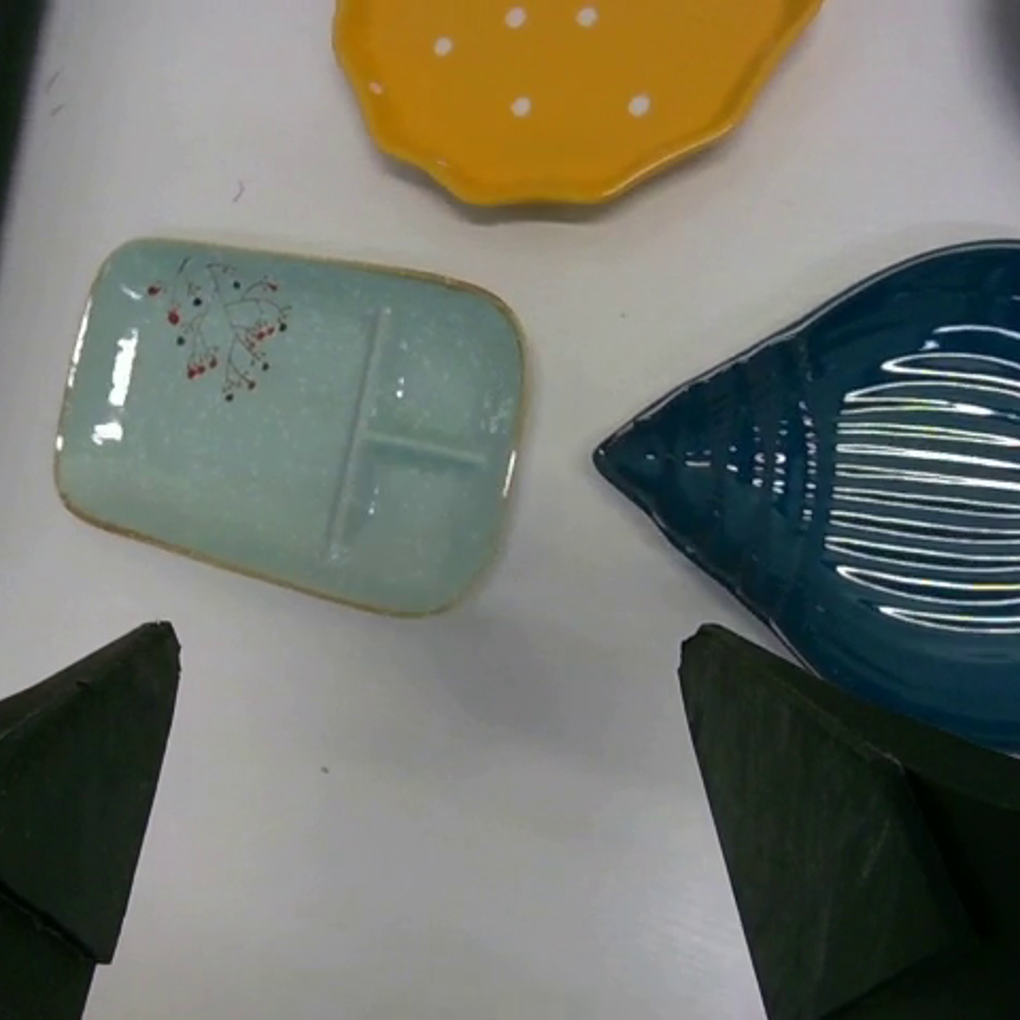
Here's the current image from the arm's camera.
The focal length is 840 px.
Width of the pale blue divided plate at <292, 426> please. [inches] 5.5 in
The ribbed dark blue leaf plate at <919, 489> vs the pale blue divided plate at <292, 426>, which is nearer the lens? the ribbed dark blue leaf plate
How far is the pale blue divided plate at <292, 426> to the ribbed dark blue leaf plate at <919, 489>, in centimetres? 24.4 cm
